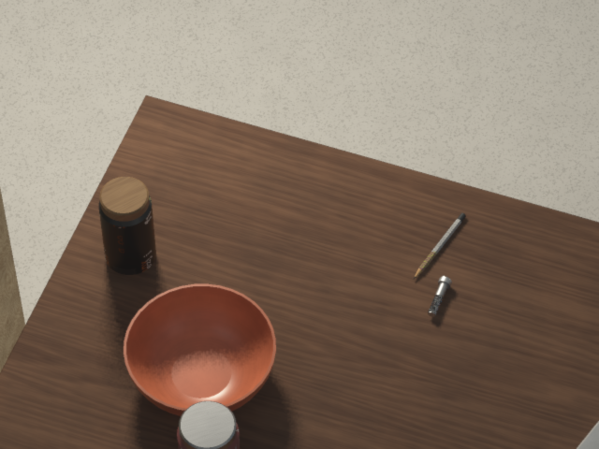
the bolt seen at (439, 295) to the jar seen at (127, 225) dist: 0.4 m
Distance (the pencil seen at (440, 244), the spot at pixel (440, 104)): 1.0 m
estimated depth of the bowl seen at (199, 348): 2.5 m
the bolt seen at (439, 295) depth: 2.5 m
